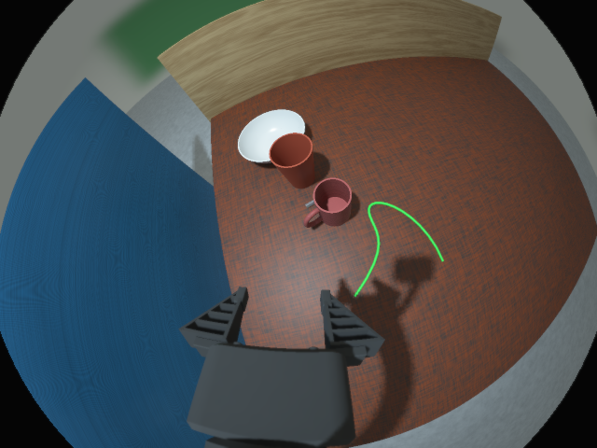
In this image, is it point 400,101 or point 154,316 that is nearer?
point 154,316

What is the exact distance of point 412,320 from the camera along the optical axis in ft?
1.011

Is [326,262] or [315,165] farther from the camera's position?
[315,165]

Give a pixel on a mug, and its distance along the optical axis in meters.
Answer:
(330, 200), 0.416 meters

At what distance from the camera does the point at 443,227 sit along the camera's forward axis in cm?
34.4

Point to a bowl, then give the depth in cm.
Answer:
(267, 133), 51.1 cm

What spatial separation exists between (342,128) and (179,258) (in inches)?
25.94

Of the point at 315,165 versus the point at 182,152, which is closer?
the point at 315,165

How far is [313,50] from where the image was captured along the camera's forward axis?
0.485 metres

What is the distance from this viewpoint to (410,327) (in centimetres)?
30.5

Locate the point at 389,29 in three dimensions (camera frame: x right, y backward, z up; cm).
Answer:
(33.1, -40.9, 70.7)

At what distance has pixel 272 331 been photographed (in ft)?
1.196

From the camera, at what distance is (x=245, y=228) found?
1.468ft

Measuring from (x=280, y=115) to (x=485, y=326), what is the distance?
28.94 inches

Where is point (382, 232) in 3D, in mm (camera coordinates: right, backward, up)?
(171, -374, -18)

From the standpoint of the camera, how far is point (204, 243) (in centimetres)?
78.2

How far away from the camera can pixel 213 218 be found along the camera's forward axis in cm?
92.4

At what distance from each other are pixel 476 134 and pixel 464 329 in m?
0.531

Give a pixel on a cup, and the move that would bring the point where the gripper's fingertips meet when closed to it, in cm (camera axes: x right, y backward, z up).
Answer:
(291, 155), offset (-0.6, -29.0, 19.8)

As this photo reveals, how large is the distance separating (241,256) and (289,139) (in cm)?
27.4
